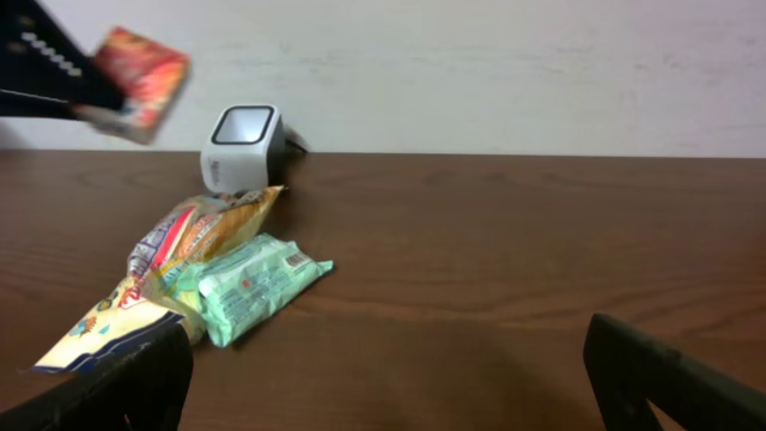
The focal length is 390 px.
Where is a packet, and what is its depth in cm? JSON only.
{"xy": [251, 280], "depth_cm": 31.5}
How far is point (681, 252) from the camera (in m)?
0.380
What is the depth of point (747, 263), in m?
0.361
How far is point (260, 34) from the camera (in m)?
0.542
